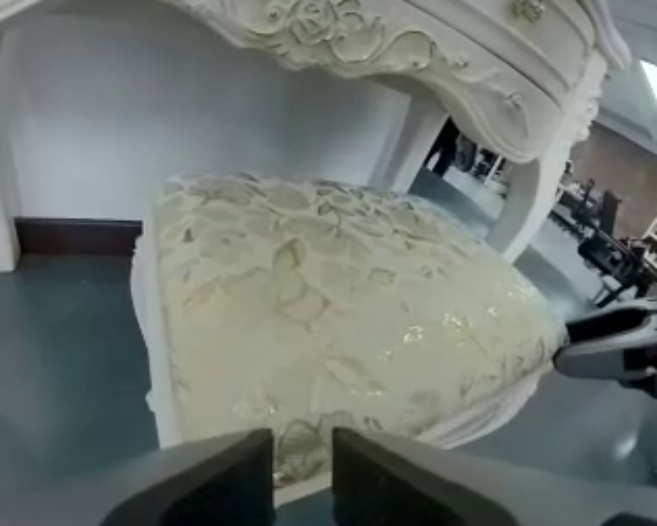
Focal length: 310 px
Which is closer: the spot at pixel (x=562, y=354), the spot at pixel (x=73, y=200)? The spot at pixel (x=562, y=354).
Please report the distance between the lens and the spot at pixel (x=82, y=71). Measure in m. About 0.434 m.
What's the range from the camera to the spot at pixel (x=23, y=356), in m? About 0.419 m.
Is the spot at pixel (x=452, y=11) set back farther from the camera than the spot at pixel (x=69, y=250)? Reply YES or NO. NO.
